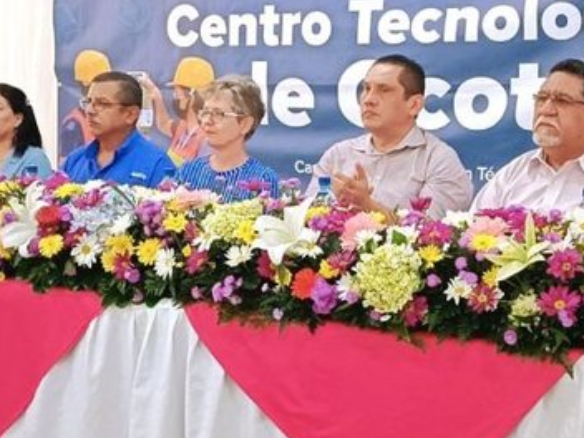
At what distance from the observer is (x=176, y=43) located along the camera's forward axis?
4975mm

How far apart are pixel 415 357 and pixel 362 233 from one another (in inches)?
9.9

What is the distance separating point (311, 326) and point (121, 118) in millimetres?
2278

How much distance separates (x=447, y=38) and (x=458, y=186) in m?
0.65

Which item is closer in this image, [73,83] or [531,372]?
[531,372]

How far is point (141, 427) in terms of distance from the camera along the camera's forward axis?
229cm

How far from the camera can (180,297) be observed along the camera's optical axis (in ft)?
7.54

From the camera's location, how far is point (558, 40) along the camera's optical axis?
3.99m

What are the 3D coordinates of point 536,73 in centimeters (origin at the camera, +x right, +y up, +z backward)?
(88, 52, -404)

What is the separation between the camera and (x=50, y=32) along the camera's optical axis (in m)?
5.41

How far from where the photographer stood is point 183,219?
2.30 metres

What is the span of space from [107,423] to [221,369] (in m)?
0.32

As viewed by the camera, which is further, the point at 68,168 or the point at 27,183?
the point at 68,168

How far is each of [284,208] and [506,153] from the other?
201 cm

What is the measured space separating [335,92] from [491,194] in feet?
3.27

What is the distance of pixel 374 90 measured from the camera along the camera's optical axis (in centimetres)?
397

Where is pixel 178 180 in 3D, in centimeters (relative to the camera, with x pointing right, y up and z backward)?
(-40, 14, -393)

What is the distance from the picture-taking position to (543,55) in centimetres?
402

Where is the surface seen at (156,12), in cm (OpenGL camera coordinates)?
(-60, 92, -503)

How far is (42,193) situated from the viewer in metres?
2.59

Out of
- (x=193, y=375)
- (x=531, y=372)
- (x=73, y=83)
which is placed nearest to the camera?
(x=531, y=372)

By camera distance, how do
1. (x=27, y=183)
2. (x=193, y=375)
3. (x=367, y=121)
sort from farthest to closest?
(x=367, y=121) > (x=27, y=183) > (x=193, y=375)

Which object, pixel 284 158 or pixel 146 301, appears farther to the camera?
pixel 284 158
